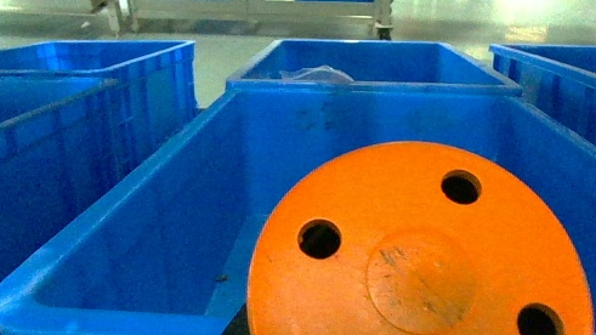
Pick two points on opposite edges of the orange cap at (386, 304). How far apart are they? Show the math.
Actual span: about 4.6 cm
Edge pixels: (248, 304), (590, 304)
Span in pixels = 590 - 248 = 342 px
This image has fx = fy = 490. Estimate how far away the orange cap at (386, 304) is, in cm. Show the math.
Distance from the camera = focal length * actual span / span in pixels = 490 * 4.6 / 342 = 6.6 cm
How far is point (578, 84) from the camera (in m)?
0.63
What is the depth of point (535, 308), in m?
0.06
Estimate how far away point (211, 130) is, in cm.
42.6
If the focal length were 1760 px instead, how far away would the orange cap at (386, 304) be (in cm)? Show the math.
Distance from the camera = focal length * actual span / span in pixels = 1760 * 4.6 / 342 = 23.7 cm
